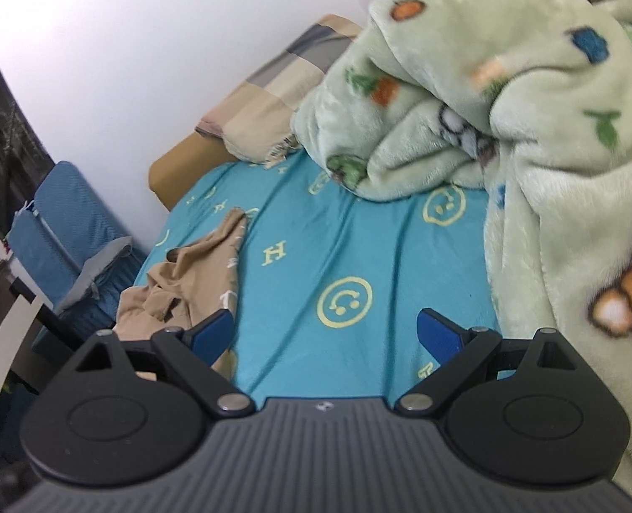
sensor-to-spot at 524,296 distance - 185mm
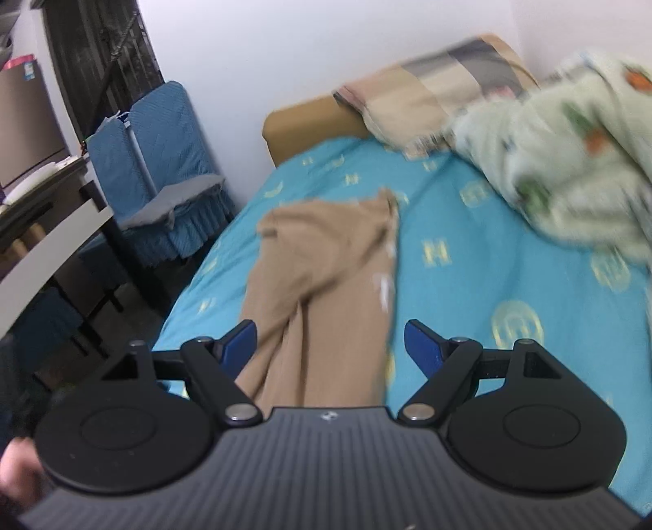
sensor-to-spot at 332,7 distance - 860mm
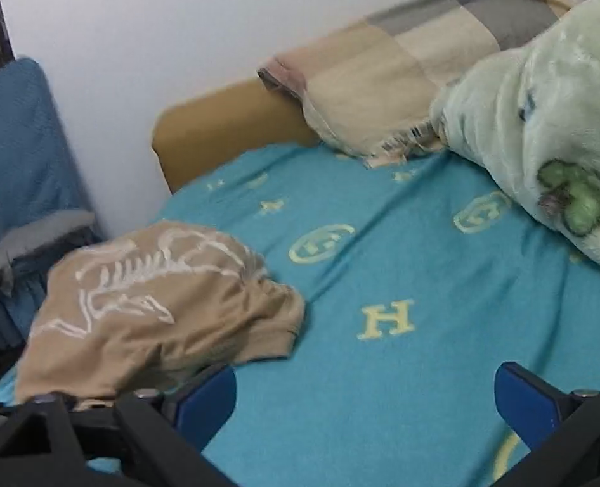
sensor-to-spot at 398,64 distance - 795mm
